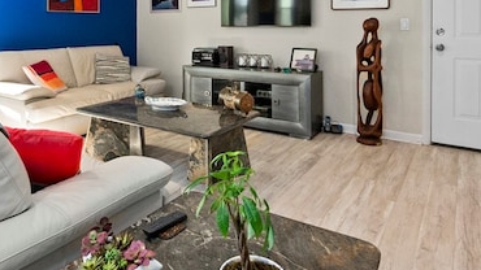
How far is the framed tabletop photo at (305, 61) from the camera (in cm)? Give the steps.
Opposite edges: (290, 59), (316, 59)
Real size across the view ≈ 27.9 cm
Apparent size = 316 - 290 = 26 px
Focal length ≈ 420 px
Distance from the camera = focal length * real size / apparent size = 420 * 27.9 / 26 = 450.7 cm
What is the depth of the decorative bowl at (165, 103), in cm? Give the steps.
Opposite edges: (144, 102), (187, 103)
Real size across the view ≈ 31.3 cm
Apparent size = sqrt((187 - 144)^2 + (103 - 102)^2) = 43 px
Distance from the camera = focal length * real size / apparent size = 420 * 31.3 / 43 = 305.7 cm
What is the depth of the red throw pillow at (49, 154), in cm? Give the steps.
Opposite edges: (7, 138), (83, 138)
Real size across the view ≈ 27.2 cm
Apparent size = 83 - 7 = 76 px
Distance from the camera = focal length * real size / apparent size = 420 * 27.2 / 76 = 150.3 cm
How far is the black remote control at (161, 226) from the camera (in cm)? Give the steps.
Opposite edges: (142, 233), (187, 215)
Real size across the view ≈ 14.9 cm
Apparent size = sqrt((187 - 142)^2 + (233 - 215)^2) = 48 px
Distance from the camera = focal length * real size / apparent size = 420 * 14.9 / 48 = 130.4 cm
